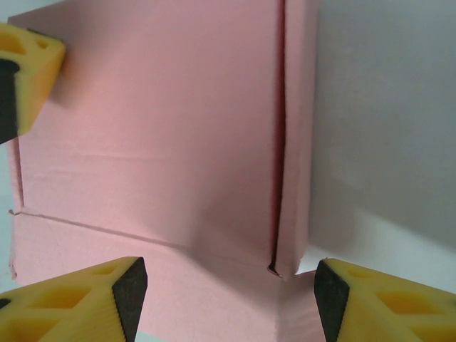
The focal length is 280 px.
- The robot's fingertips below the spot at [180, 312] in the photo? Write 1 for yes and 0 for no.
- 0
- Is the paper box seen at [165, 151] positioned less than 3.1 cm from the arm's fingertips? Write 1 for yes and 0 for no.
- 0
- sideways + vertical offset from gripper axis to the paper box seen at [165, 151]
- left 2.5 cm, then up 3.0 cm
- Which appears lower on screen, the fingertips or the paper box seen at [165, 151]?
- the fingertips
